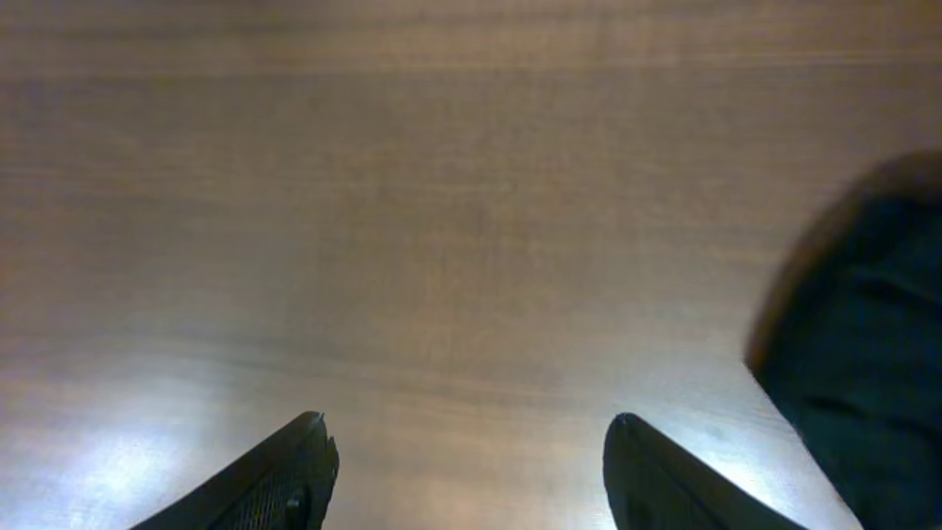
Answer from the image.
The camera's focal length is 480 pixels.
Query: Is the black fabric near (848, 376) right of the gripper or left of it?
Result: Confirmed: right.
Query: Would the black fabric near (848, 376) remain out ahead of the end effector after it moves 11 cm forward?
Result: yes
